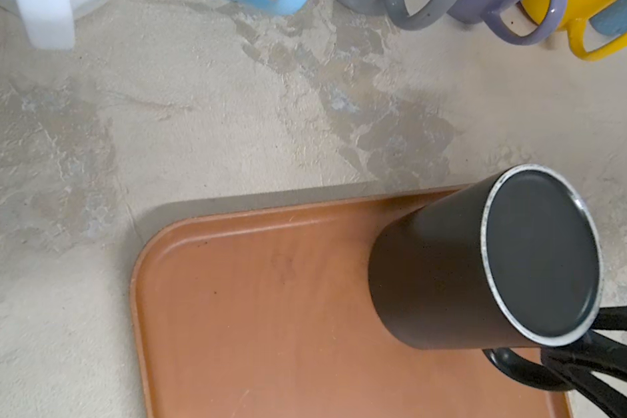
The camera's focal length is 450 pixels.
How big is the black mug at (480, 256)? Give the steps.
Real size ≈ 12.1 cm
Opposite edges: (369, 259), (600, 254)
Size in pixels = √((600 - 369)² + (259 - 254)²) = 231 px
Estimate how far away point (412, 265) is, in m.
0.24
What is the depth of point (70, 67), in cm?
22.6
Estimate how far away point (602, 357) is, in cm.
20.7
